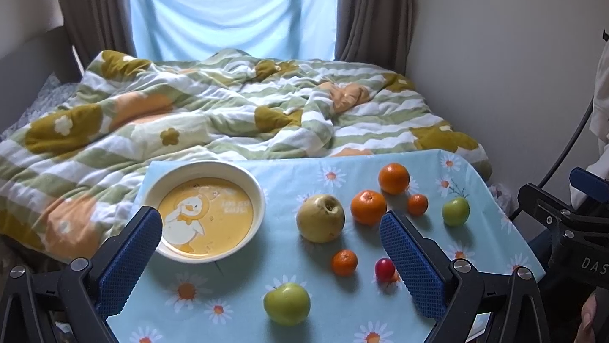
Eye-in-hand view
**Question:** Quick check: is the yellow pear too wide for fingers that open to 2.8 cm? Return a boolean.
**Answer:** True

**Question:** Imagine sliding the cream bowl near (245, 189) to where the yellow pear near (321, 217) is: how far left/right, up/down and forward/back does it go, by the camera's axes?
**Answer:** Right 11.1 cm / down 1.9 cm / back 9.6 cm.

